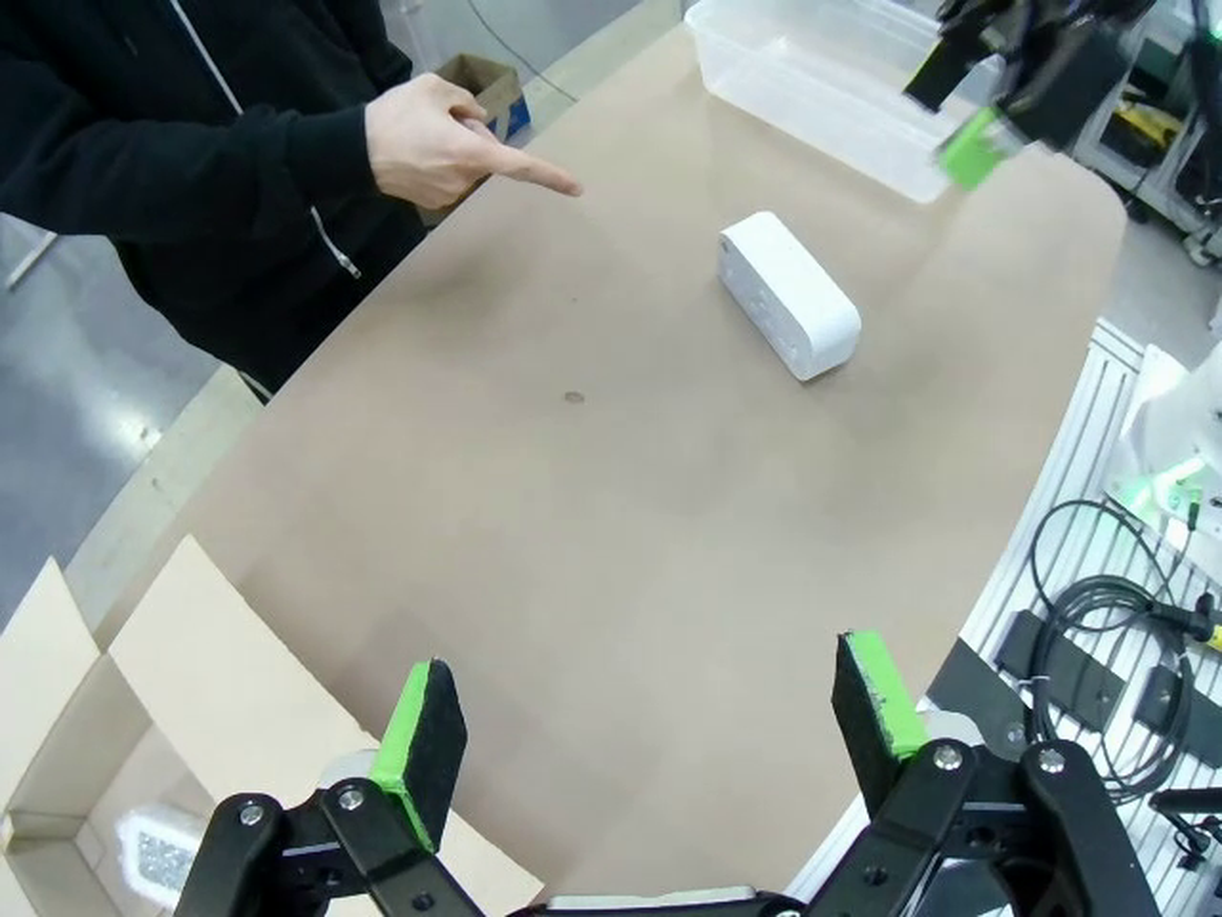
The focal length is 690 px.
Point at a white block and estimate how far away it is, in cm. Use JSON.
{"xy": [789, 291], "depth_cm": 50.0}
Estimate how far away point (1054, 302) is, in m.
0.555
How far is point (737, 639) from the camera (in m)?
0.480
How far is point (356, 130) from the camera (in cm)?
43.7
